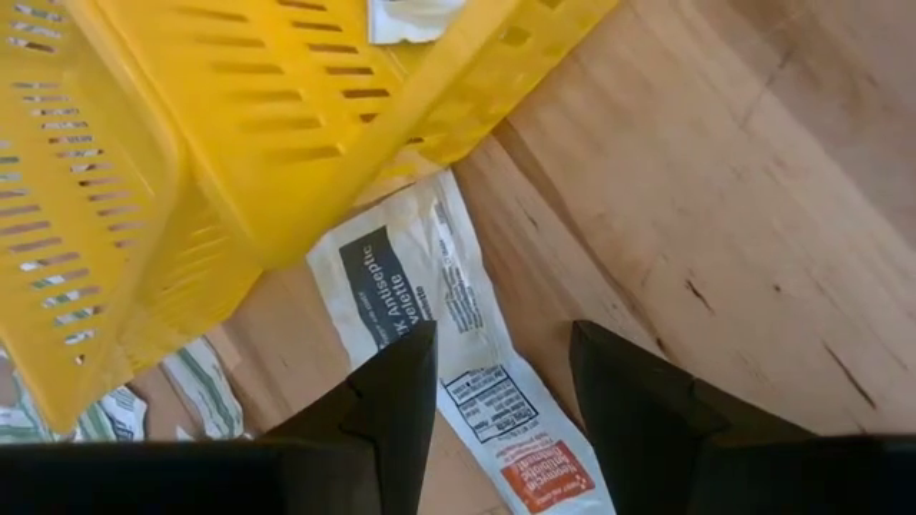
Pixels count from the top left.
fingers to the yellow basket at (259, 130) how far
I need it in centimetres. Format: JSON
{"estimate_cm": 6.8}
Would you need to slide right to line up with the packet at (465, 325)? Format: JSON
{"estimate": false}
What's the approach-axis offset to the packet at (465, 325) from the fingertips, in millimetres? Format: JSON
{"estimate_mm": 12}
